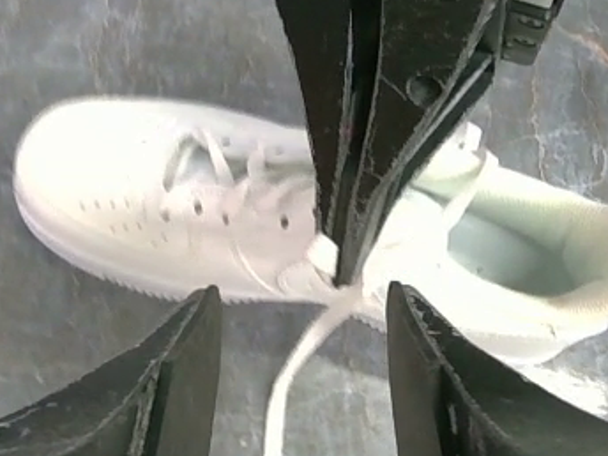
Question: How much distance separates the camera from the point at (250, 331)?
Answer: approx. 351 mm

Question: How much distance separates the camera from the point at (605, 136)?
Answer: approx. 416 mm

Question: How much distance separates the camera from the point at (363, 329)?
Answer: approx. 358 mm

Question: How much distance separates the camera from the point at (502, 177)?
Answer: approx. 298 mm

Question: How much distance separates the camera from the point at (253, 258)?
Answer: approx. 294 mm

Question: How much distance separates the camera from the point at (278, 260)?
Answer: approx. 290 mm

